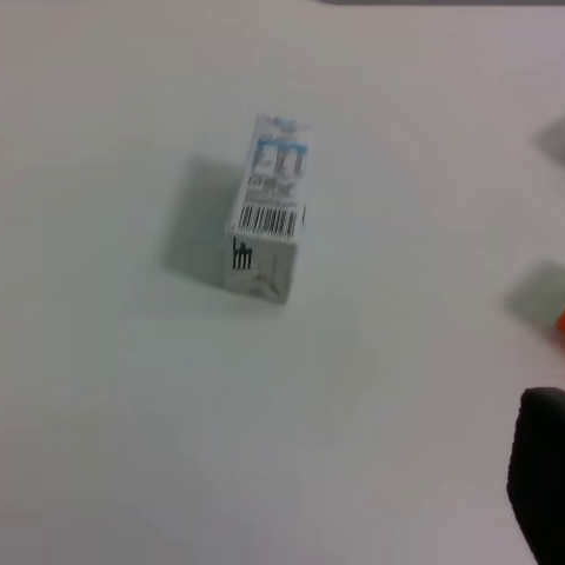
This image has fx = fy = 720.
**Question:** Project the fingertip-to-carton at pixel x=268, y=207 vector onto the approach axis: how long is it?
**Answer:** 29.4 cm.

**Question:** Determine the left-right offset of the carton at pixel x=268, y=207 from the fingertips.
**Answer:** Right: 4.1 cm.

